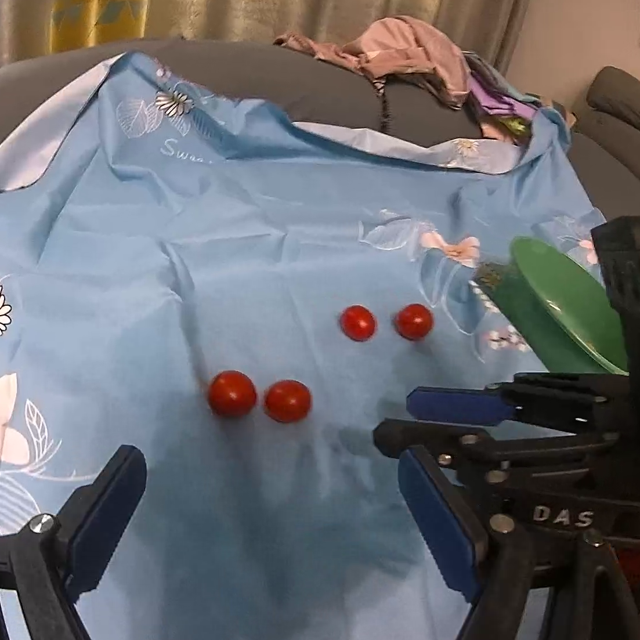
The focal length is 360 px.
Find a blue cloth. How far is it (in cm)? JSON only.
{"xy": [190, 235], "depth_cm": 29.1}
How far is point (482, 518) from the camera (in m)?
0.070
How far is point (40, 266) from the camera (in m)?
0.264
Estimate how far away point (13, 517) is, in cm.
14.4
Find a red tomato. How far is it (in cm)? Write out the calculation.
Position in the image: (232, 395)
Edge pixels: (208, 393), (256, 393)
Apparent size = 256 − 208 = 48 px
True size ≈ 2.9 cm
Depth = focal length × true size ÷ apparent size = 360 × 2.9 ÷ 48 = 21.8 cm
